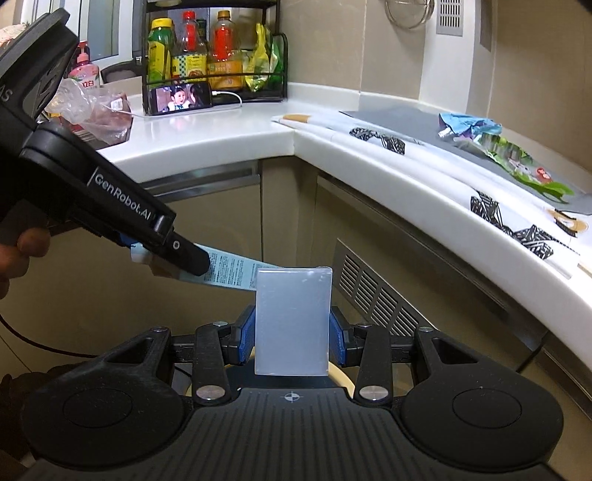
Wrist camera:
**Question:** For this image, is the camera closer to point column 392, row 348 or not, when compared with point column 142, row 227? (Y/N)
**Answer:** Y

**Question:** How far is point column 392, row 348 away from point column 83, row 150? Give it in m. Digits only.
**Answer:** 0.179

**Question:** Under 0.1 meters from the camera, point column 78, row 344? (Y/N)
**Answer:** N

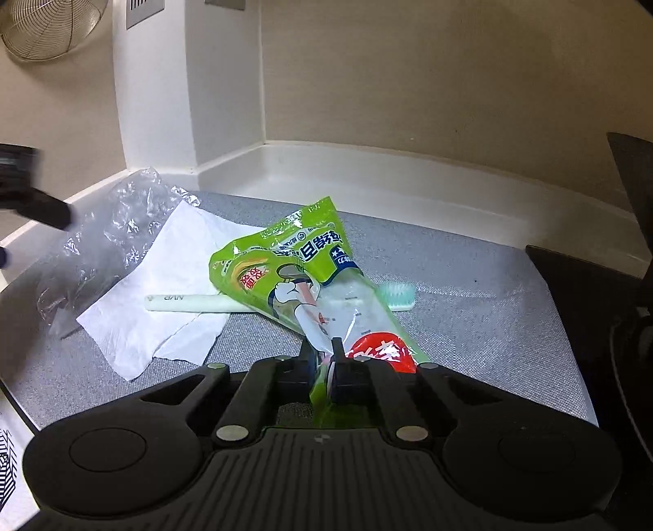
**Question:** For this image, is the camera closer to point column 307, row 21 or not, when compared with point column 504, row 449? (Y/N)
**Answer:** N

**Question:** How far is point column 249, row 152 away from point column 307, row 21? Give it in m. Digits only.
**Answer:** 0.199

**Question:** Under 0.04 meters from the camera, point column 474, row 387? (Y/N)
**Answer:** N

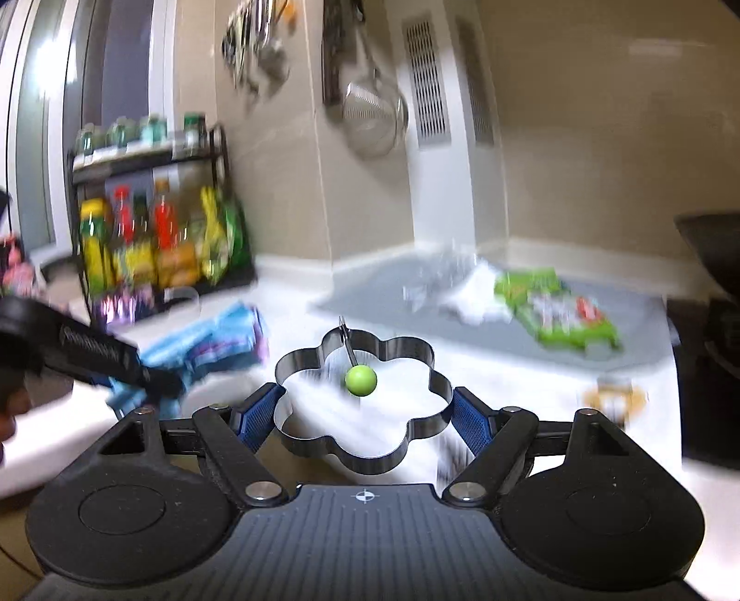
**Question:** For this image, is the camera closer to point column 600, row 207 or not, when compared with point column 274, row 183? (Y/N)
**Answer:** Y

**Question:** How far is point column 362, row 304 away from point column 617, row 259? Give it in m. Digits only.
**Answer:** 0.498

**Question:** Under 0.3 meters from the camera, point column 362, row 304? (Y/N)
**Answer:** N

